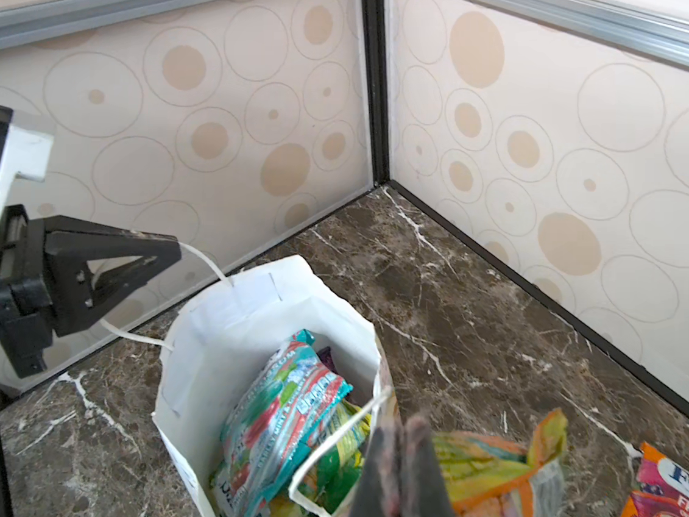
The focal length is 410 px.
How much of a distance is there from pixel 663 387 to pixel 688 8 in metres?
0.485

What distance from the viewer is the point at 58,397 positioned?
0.663 meters

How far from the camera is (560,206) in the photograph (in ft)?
1.905

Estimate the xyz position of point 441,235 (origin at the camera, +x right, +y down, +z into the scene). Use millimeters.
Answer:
(192, -44, 777)

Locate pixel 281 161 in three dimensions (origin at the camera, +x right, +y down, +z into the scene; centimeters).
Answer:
(-11.4, -17.3, 77.6)

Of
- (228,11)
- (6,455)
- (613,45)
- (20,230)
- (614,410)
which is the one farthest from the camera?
(6,455)

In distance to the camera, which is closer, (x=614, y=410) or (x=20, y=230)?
(x=20, y=230)

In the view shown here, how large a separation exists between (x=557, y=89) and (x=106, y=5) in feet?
1.821

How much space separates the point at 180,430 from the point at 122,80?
0.423 metres

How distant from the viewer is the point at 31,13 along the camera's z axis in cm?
45.4

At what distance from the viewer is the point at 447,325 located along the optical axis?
65.2 cm

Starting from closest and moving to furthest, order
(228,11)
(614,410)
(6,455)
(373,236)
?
1. (614,410)
2. (228,11)
3. (6,455)
4. (373,236)

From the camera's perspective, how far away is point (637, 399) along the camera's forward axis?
0.541m

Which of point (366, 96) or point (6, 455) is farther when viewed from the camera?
point (366, 96)

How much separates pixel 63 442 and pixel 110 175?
33.6 centimetres

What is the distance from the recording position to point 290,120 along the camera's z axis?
736 mm

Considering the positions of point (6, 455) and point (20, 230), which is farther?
point (6, 455)

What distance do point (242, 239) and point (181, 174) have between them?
0.185 m

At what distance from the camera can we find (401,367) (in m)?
0.620

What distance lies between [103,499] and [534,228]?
0.681 m

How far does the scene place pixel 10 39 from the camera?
45.6 cm

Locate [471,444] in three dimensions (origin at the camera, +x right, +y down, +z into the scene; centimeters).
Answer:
(4.3, 5.7, 13.7)

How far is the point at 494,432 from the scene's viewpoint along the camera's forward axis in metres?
0.544
